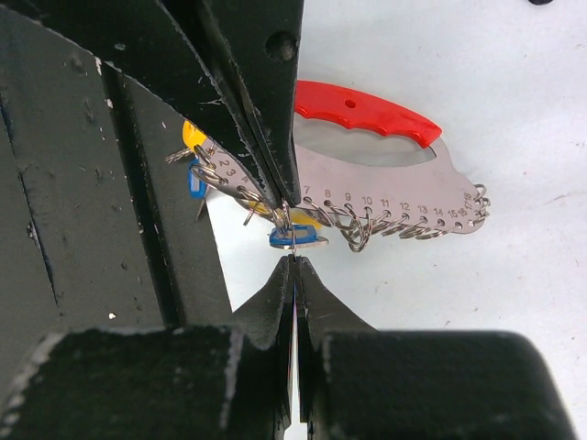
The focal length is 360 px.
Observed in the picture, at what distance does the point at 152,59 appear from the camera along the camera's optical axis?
7.5 centimetres

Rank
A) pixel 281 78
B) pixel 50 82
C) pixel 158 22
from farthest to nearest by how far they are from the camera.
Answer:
pixel 50 82
pixel 281 78
pixel 158 22

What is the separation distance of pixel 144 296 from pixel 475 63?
0.253 metres

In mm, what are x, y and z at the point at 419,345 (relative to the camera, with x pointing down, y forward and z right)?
(11, 33, 11)

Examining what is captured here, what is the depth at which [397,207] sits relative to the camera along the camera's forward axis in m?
0.178

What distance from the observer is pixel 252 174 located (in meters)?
0.126

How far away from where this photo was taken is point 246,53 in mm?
79

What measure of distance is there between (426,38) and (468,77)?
35 millimetres

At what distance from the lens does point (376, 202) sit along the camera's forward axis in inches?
6.93

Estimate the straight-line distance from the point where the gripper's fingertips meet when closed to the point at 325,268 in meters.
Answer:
0.083

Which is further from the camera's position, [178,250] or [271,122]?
[178,250]

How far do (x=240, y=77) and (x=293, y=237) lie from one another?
9.3cm

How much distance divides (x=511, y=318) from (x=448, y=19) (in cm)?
19.6

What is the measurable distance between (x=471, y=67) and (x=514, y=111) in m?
0.039

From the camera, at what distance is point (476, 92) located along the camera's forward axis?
22.2 cm

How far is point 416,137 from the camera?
217 millimetres

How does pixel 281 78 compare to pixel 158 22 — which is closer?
pixel 158 22

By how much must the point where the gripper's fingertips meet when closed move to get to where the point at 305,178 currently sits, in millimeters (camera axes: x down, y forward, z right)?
(-38, 22, 5)

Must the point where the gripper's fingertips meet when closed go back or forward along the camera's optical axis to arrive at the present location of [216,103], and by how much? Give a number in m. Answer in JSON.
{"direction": "back", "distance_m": 0.056}

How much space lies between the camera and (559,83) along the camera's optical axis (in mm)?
224

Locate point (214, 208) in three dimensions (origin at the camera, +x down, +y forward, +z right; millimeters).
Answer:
(-9, 224, -52)

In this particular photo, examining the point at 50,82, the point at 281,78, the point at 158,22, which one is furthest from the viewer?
the point at 50,82

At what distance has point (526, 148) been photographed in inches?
8.93

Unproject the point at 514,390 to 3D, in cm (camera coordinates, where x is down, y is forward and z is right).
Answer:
(1.5, 3.1, 1.9)

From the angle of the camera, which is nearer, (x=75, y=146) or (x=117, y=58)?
(x=117, y=58)

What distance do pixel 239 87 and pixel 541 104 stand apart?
8.63 inches

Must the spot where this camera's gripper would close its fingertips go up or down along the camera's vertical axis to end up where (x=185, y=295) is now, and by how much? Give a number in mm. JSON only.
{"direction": "down", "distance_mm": 33}
